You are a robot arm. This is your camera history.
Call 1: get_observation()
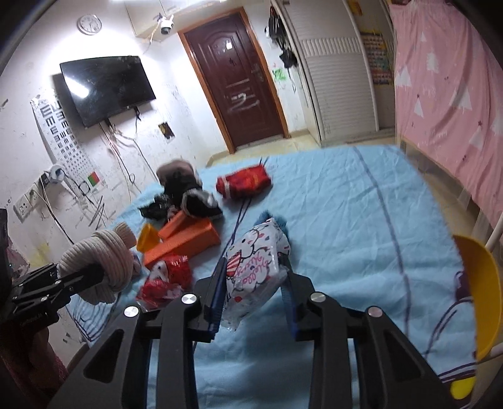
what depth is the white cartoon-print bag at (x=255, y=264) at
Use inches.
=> 3.8
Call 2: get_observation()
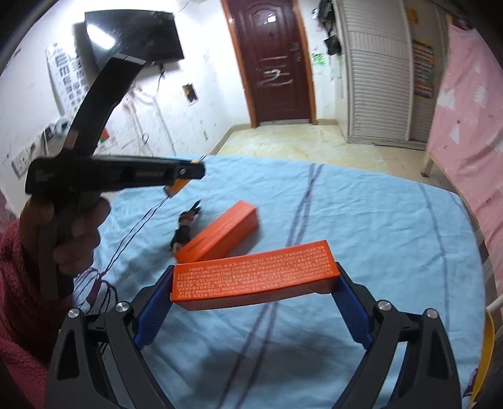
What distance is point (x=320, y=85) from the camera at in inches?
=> 75.0
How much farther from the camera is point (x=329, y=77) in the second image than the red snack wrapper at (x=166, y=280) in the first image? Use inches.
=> 64.2
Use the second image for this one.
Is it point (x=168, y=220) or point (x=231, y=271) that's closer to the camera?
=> point (x=231, y=271)
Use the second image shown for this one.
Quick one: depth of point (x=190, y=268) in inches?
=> 4.1
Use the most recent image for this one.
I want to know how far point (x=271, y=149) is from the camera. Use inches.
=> 77.3
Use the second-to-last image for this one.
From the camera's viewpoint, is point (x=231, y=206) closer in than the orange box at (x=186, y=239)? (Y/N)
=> N
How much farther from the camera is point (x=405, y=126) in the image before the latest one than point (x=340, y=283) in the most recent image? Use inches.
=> 41.1
